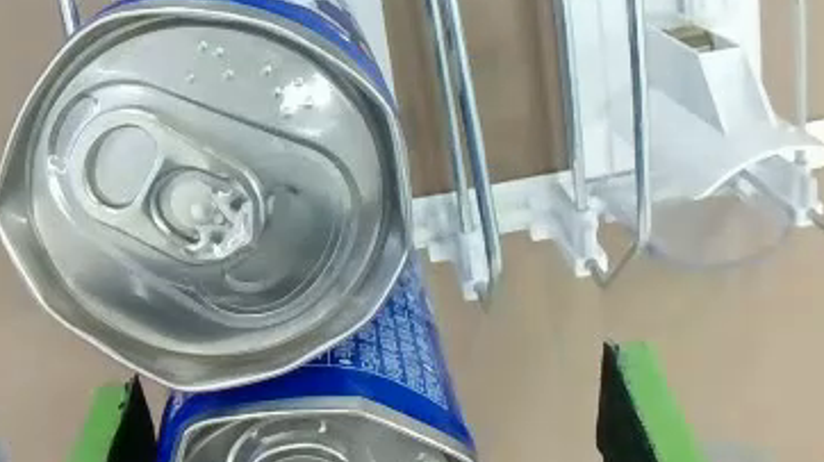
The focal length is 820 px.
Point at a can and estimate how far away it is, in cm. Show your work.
Pixel: (199, 205)
Edges: (23, 277), (383, 77)
Apparent span = sqrt((383 - 23)**2 + (277 - 77)**2) = 412 px
Physical span ~ 5.2 cm
Depth = focal length * physical span / apparent span = 820 * 5.2 / 412 = 10.3 cm
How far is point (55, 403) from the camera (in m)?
0.269
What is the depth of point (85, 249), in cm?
9.9
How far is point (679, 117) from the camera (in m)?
0.211
